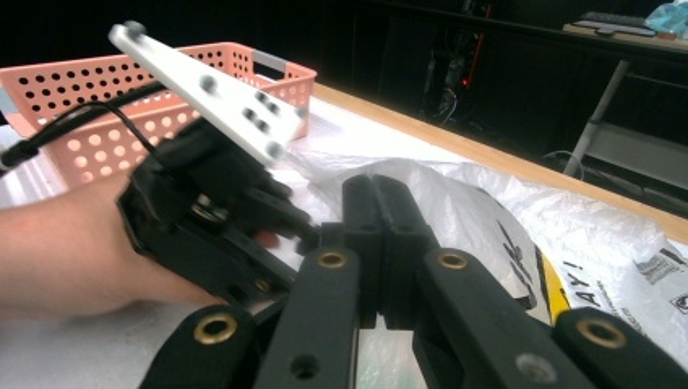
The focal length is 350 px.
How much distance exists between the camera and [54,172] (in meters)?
0.365

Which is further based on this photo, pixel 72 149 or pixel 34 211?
pixel 72 149

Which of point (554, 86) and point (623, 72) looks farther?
point (554, 86)

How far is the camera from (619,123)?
4.339ft

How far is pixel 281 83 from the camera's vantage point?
401 mm

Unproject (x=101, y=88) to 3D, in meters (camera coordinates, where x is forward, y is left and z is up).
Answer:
(0.452, 0.312, 0.137)

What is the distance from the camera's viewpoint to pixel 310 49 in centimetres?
146.4

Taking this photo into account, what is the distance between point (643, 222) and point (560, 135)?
143.1 centimetres

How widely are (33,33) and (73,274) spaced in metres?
0.892

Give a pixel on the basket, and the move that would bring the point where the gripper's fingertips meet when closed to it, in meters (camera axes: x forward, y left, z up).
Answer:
(98,89), offset (0.337, 0.324, 0.141)

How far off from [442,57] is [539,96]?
50.2cm

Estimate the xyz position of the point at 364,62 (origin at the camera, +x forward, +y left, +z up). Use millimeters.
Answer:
(1621, -96, 608)

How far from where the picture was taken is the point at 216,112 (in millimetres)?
127

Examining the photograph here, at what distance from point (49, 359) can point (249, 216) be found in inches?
5.86

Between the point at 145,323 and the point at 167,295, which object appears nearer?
the point at 167,295

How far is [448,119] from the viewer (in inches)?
75.51

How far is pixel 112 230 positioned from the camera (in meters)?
0.168

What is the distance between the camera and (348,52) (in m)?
1.546
